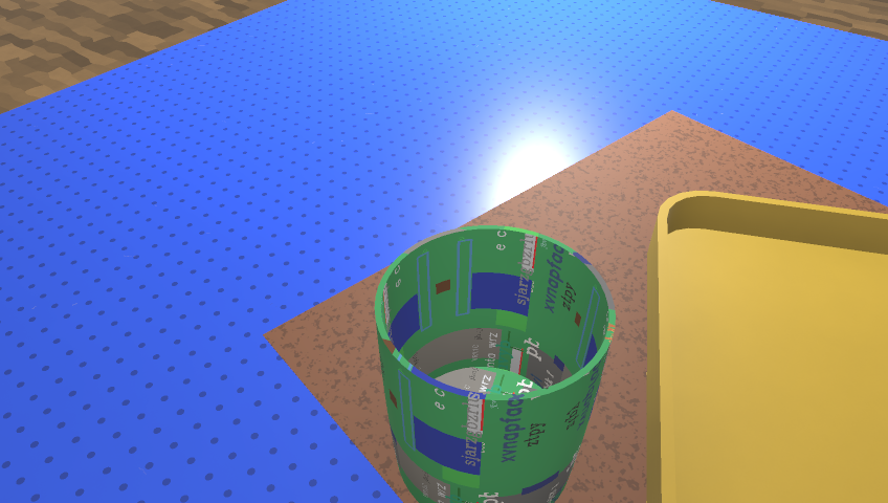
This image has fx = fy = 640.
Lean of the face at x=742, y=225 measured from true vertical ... 0°
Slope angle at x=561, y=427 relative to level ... 89°
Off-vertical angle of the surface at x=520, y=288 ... 1°
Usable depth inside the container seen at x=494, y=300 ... 8.8 centimeters
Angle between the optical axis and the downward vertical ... 48°
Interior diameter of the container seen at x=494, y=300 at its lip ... 8.3 centimeters
